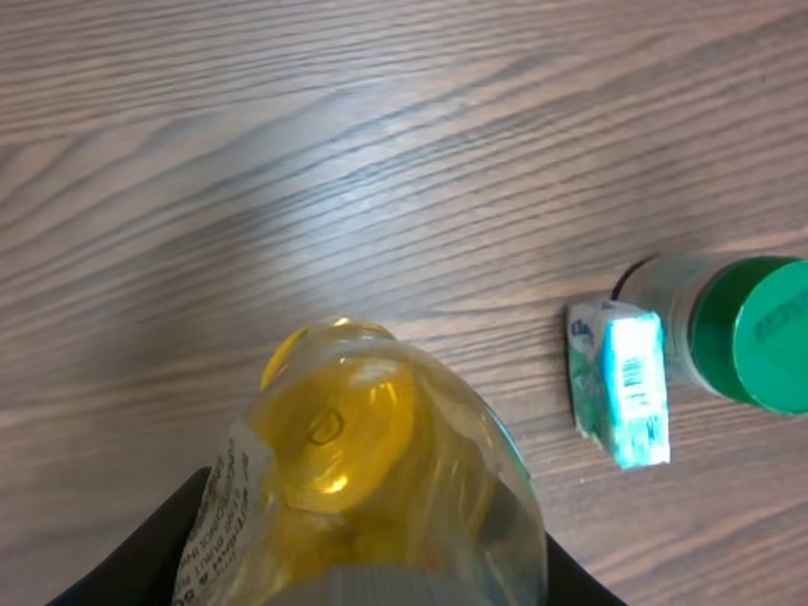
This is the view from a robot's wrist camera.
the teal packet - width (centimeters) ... 4.7
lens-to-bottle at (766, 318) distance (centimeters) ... 22.3
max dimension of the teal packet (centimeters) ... 8.0
